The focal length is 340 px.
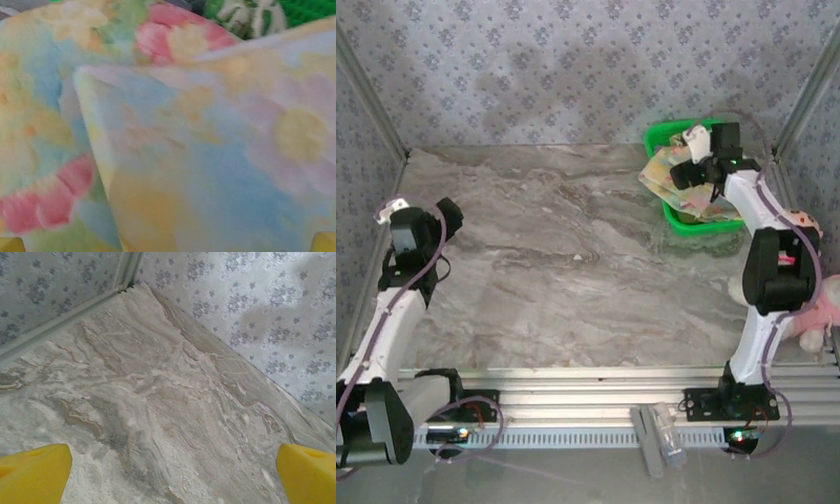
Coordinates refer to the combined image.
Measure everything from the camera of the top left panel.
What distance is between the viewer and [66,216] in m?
0.121

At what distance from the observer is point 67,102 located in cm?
13.2

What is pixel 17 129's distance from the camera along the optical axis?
126 millimetres

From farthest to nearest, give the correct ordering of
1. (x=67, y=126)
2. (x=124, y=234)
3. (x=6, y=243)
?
(x=67, y=126) → (x=124, y=234) → (x=6, y=243)

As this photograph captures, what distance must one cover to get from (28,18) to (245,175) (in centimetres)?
10.6

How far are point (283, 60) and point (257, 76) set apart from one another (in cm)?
1.4

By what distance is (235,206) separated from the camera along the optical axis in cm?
11.8

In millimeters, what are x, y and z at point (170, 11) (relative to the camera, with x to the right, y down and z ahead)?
(1, -52, 154)

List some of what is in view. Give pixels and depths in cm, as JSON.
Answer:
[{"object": "cream-and-green printed skirt", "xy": [243, 2], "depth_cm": 20.6}, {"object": "floral skirt", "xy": [278, 157], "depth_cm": 12.9}]

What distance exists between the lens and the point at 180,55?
0.146m

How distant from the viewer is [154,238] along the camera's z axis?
0.108 meters

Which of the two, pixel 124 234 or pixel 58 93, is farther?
pixel 58 93

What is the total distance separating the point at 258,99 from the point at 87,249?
0.085m

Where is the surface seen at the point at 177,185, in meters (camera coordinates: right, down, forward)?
(0.003, 0.020, 0.116)

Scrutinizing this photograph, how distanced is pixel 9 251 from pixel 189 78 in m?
0.086

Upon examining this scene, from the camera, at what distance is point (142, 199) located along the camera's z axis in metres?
0.111

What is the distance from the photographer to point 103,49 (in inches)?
5.50

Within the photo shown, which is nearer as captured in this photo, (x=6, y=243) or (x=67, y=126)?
(x=6, y=243)
